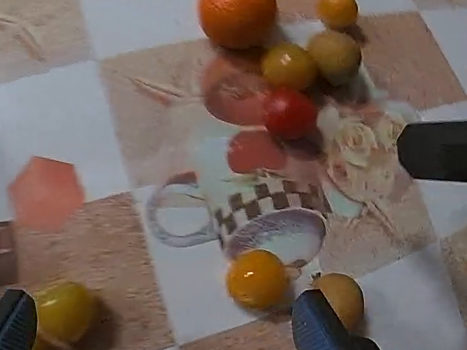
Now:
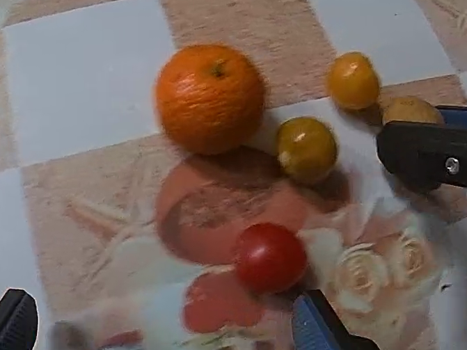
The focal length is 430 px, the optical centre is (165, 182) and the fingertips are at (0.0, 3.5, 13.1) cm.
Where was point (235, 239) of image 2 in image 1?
[261, 107]
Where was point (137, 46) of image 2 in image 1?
out of view
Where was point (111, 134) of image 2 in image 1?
[164, 38]
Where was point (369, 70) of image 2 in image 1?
out of view
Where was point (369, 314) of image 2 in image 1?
[366, 167]
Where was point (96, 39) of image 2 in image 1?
out of view
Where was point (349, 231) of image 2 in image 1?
[344, 107]
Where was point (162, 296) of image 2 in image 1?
[211, 146]
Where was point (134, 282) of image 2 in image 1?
[189, 137]
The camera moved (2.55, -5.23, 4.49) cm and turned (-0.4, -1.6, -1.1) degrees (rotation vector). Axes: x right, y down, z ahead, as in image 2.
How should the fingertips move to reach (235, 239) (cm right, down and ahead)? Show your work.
Match in image 1: (261, 107)
Lens distortion: small
With the camera's turn undone = (261, 107) rotated by (0.4, 1.6, 1.1) degrees = (275, 105)
Parallax in y = 105 - 239 = -134 px
Pixels from centre = 105 - 182 = -77 px
Depth = (focal length × move down - pixels from centre × move ahead) / parallax = (430 × (-5.23) - (-77) × 4.49) / (-134) = (-2248.9 - (-345.73)) / (-134) = -1903.17 / (-134) = 14.2 cm
Right of the camera = (x - centre x) × depth / focal length = (235 - 165) × 14.2 / 430 = 2.3 cm
Down from the camera = (y - centre y) × depth / focal length = (239 - 182) × 14.2 / 430 = 1.9 cm
Offset = (right, down, depth) - fingertips = (2.3, 1.9, 14.2) - (0.0, 3.5, 13.1) = (2.3, -1.6, 1.1) cm
Would closing now pinch that exact spot? maybe
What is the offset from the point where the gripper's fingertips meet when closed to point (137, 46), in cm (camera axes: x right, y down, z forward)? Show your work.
Match in image 1: out of view, so can't triangulate
Estimated depth ≈ 16.0 cm
Right of the camera ≈ -1.1 cm
Down from the camera ≈ -5.2 cm
Offset = (right, down, depth) - fingertips = (-1.1, -5.2, 16.0) - (0.0, 3.5, 13.1) = (-1.1, -8.7, 2.9) cm
Would closing now pinch that exact spot? no
